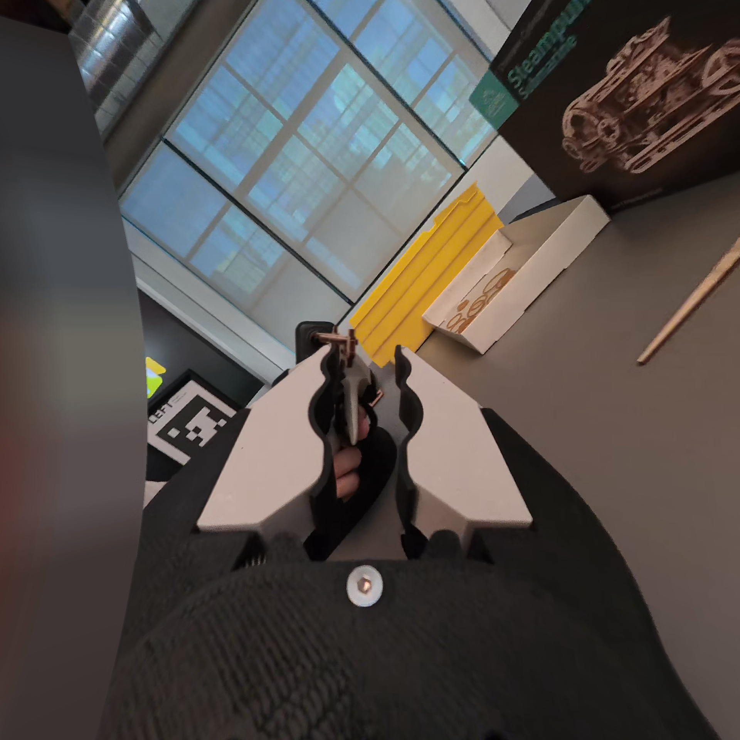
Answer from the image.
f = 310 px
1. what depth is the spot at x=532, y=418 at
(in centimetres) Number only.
20.6
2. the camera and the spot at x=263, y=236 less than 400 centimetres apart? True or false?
True.
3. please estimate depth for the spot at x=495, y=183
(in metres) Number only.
2.722
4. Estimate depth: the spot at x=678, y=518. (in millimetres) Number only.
115
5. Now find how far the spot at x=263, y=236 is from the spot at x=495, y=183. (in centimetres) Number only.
209.2
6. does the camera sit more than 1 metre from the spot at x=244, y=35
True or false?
True.
